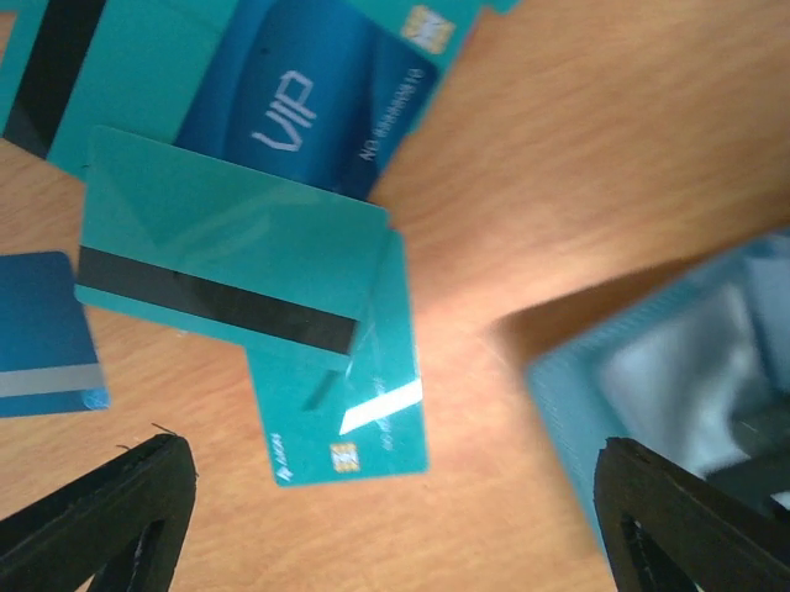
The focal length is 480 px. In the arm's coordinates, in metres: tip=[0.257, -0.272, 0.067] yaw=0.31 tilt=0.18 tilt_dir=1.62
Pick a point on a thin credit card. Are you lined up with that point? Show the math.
Thin credit card: at (311, 98)
Going straight down, the gripper lands at: (387, 346)
Error right in the picture ≈ -0.021 m
Error up in the picture ≈ 0.073 m
Picture right, in the arm's axes = (cos(yaw), sin(yaw)) = (cos(0.31), sin(0.31)) = (0.952, 0.305)
Picture up, in the arm's axes = (-sin(yaw), cos(yaw)) = (-0.305, 0.952)
Move = error right × picture right + error up × picture up = -0.021 × (0.952, 0.305) + 0.073 × (-0.305, 0.952) = (-0.042, 0.063) m
Goal = tip + move = (0.257, -0.272) + (-0.042, 0.063) = (0.215, -0.209) m
Distance to move = √((-0.042)² + 0.063²) = 0.076 m
Lined up (within 0.02 m)? 0.076 ≥ 0.02, so no
